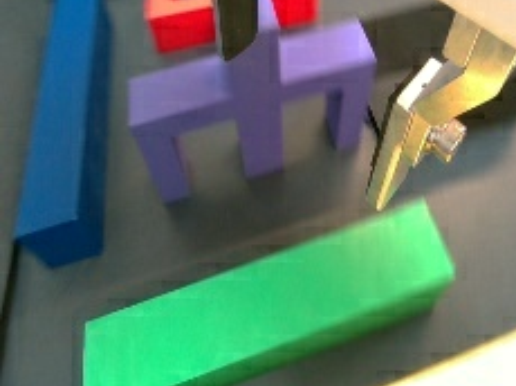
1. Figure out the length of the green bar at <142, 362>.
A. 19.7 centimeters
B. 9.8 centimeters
A
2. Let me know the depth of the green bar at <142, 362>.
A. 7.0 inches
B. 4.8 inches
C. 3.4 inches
A
